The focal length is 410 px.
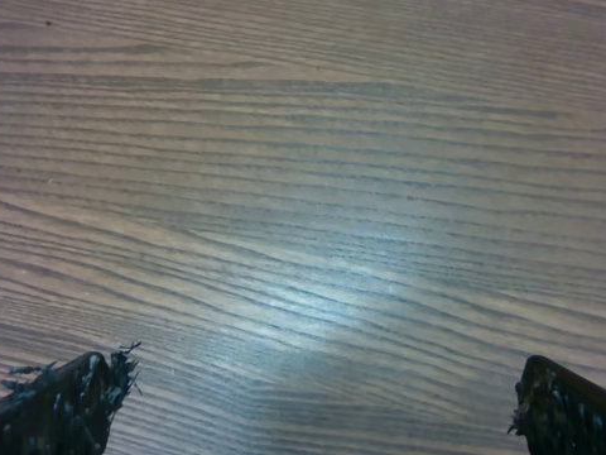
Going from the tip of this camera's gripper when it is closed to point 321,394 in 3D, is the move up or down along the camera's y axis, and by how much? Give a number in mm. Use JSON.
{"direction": "down", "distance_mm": 54}

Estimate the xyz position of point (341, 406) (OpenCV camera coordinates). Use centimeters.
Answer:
(2.1, 9.4, 21.3)

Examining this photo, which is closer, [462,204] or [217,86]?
[462,204]

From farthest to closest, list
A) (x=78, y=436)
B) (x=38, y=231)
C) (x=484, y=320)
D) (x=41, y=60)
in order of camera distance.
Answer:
(x=41, y=60), (x=38, y=231), (x=484, y=320), (x=78, y=436)

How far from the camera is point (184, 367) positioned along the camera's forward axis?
22.4cm

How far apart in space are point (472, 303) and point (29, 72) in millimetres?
318

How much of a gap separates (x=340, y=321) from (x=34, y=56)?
0.27m

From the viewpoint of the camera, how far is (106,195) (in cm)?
25.3

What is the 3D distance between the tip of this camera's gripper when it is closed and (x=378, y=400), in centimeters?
13.6

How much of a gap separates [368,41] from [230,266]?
174 millimetres

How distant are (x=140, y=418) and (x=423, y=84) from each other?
0.841ft

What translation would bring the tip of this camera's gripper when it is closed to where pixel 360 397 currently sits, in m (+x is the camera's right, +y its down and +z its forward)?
(0.026, 0.055, 0.119)

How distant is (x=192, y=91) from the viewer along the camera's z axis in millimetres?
269

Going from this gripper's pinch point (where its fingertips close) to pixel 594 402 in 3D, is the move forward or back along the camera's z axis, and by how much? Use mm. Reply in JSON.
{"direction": "back", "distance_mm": 26}

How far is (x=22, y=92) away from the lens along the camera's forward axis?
0.905ft

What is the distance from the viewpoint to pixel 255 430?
0.21m

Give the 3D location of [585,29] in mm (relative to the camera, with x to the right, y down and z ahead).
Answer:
(192, -134, 266)

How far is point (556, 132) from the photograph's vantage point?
0.810ft

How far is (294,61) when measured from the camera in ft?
0.89

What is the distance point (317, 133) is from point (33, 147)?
0.18 m

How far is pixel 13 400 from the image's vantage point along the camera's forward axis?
69mm

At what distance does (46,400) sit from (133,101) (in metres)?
0.24

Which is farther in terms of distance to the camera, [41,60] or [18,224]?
[41,60]

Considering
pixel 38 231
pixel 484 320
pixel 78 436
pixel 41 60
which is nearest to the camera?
pixel 78 436

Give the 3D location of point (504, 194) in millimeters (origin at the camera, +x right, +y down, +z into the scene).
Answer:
(121, -20, 238)

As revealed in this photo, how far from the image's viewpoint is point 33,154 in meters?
0.26
